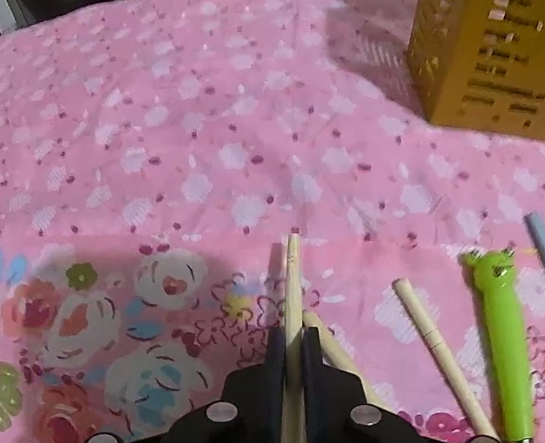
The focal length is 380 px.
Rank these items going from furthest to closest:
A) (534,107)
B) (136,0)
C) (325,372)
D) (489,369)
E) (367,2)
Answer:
(136,0), (367,2), (534,107), (489,369), (325,372)

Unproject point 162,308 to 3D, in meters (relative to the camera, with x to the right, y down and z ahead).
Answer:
(-0.045, 0.035, 0.149)

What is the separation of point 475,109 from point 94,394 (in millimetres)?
230

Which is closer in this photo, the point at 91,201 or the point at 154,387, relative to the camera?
the point at 154,387

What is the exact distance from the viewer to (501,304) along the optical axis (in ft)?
0.429

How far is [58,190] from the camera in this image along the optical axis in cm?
18.6

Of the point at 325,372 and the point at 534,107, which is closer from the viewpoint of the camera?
the point at 325,372

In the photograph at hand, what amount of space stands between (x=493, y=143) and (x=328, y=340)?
0.147 meters

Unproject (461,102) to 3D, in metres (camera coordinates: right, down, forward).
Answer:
(0.101, -0.065, 0.182)

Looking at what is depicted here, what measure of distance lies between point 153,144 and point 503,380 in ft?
0.655

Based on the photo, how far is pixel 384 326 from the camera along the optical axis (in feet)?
0.459

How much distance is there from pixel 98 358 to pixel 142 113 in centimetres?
14.0

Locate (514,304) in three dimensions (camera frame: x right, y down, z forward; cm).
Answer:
(9.7, 3.2, 13.0)

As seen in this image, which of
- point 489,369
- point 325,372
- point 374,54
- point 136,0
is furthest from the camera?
point 136,0

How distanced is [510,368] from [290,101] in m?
0.173

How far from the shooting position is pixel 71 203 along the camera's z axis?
0.180 m

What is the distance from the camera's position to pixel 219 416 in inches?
2.93

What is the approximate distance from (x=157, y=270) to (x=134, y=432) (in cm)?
6.8

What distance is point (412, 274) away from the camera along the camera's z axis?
15.1cm

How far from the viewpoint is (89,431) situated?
0.121 m

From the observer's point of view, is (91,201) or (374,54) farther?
(374,54)

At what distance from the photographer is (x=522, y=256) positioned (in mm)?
151

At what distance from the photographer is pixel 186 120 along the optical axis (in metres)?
0.206
